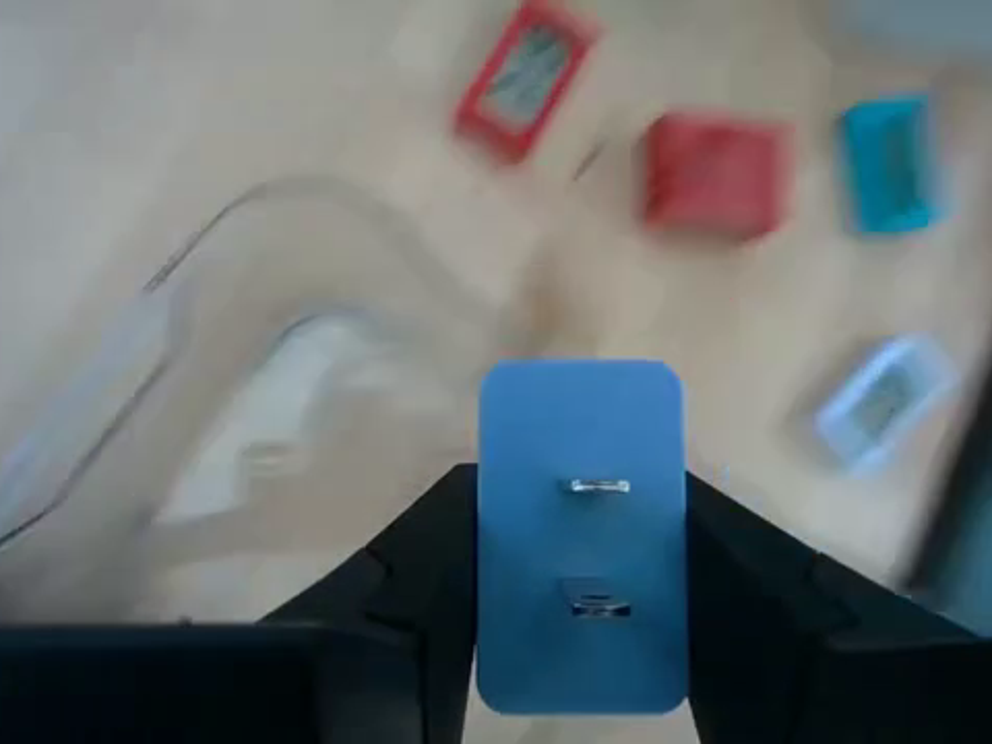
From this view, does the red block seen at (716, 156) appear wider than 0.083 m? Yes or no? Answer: No.
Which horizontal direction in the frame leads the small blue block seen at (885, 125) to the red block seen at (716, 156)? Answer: left
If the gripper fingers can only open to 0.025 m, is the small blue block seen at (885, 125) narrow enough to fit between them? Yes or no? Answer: No.
